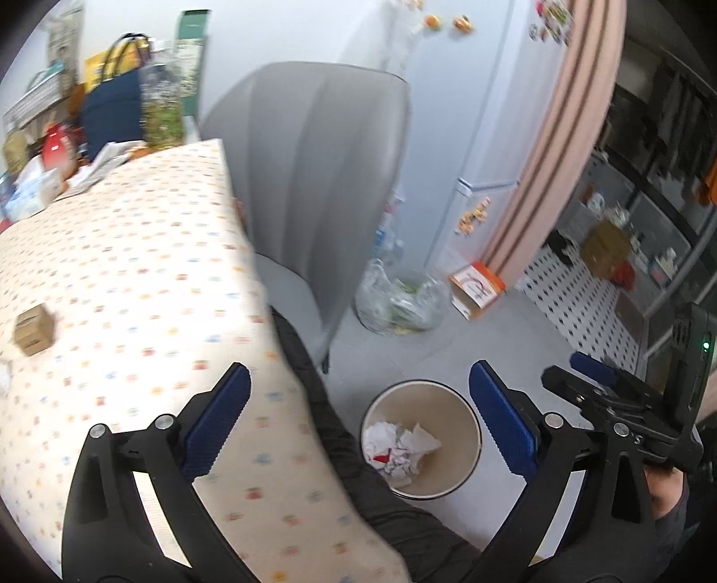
Guess how far the waste bin at pixel <465, 417> is from the lens. Answer in centimetres. Answer in a sentence. The photo places the waste bin at pixel <465, 417> at a depth of 49.1 cm.
Is the surface at <241, 453> nearer than 10 cm to the camera or not? True or false? False.
For this photo, is the surface at <437, 128> or the crumpled tissue at pixel <400, 446> closer to the camera? Answer in a sentence. Of the two, the surface at <437, 128> and the crumpled tissue at pixel <400, 446>, the one nearest the camera is the crumpled tissue at pixel <400, 446>.
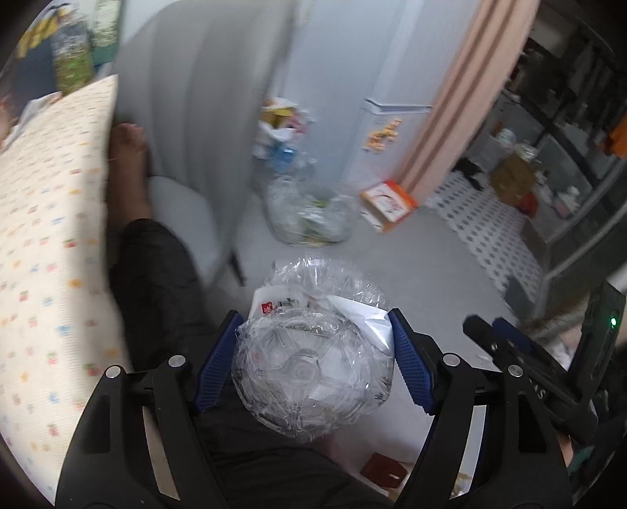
Guess how far the surface at <473, 107> is from the lens. Answer in centimetres. Answer in a sentence. The photo places the surface at <473, 107> at a depth of 72.1 cm.
Is the surface at <264, 60> nearer than 11 cm to the camera or not? True or false? False.
For this photo, is the surface at <205, 114> or the surface at <417, 286> closer to the camera? Answer in a sentence. Of the two, the surface at <205, 114> and the surface at <417, 286>, the one nearest the camera is the surface at <205, 114>.
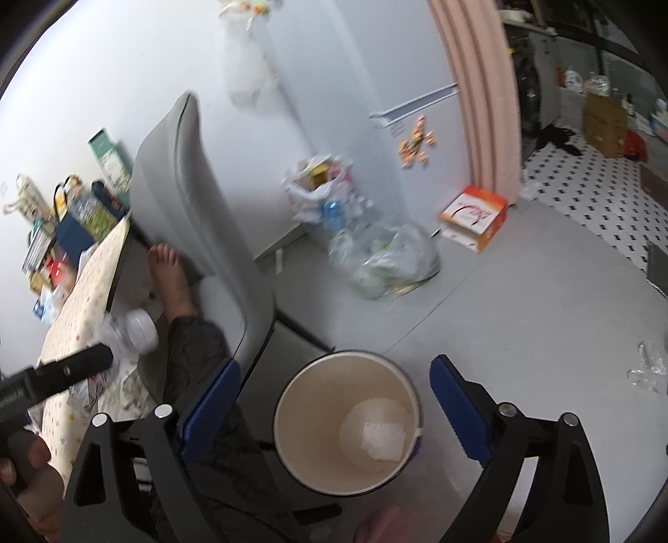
Guess how far the fridge at pixel <396, 75> is from the lens. Answer in centimetres. Answer in a sentence. The photo places the fridge at pixel <396, 75> at a depth of 54.6 cm.
Is the surface at <206, 372> nearer than 60 cm to the camera or not? True or false? True.
For this photo, is the white mask at pixel <381, 435> or the surface at <513, 356> closer to the camera? Answer in a sentence. Of the two, the white mask at pixel <381, 435> and the surface at <513, 356>, the one nearest the camera is the white mask at pixel <381, 435>.
